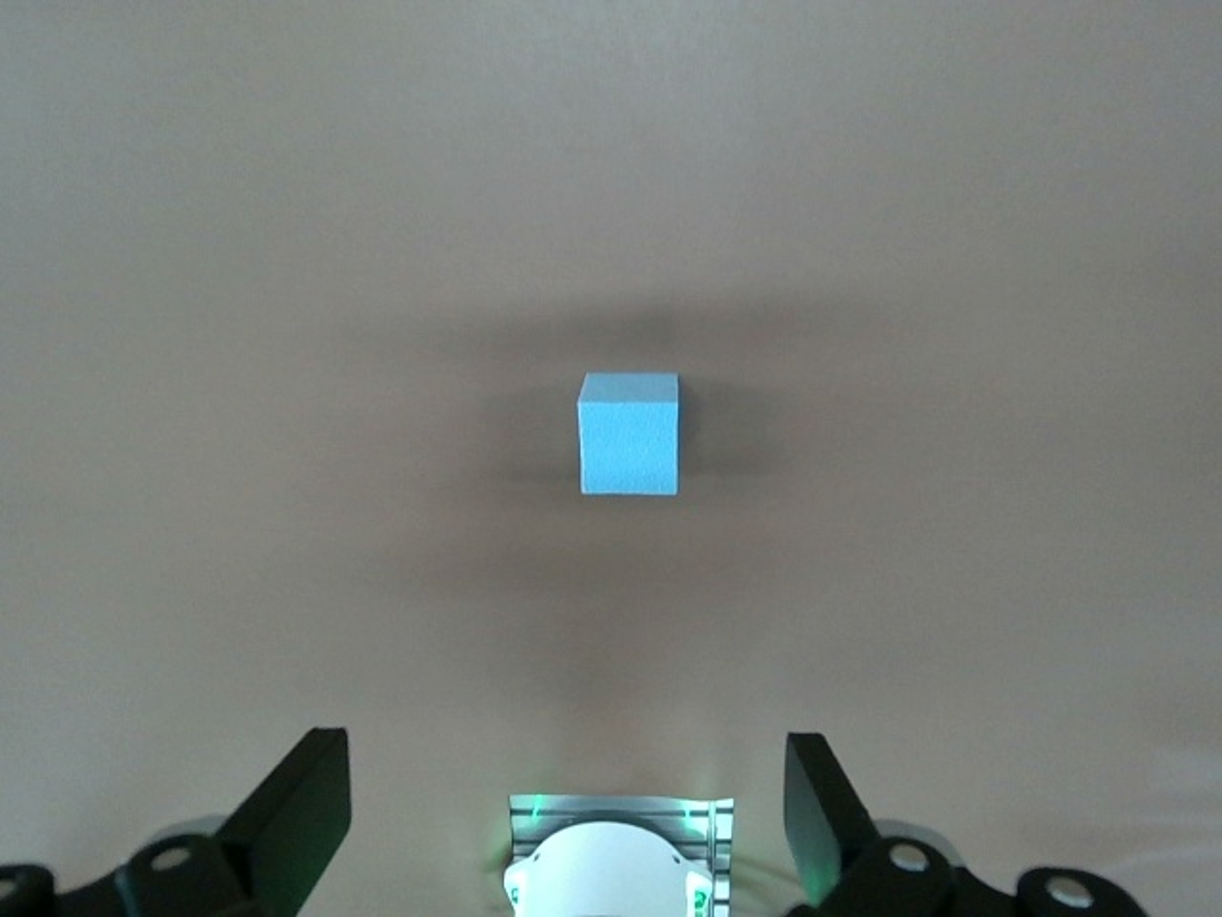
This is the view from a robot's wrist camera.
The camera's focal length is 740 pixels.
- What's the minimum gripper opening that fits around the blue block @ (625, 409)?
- about 5.9 centimeters
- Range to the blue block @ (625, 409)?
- about 43.8 centimeters
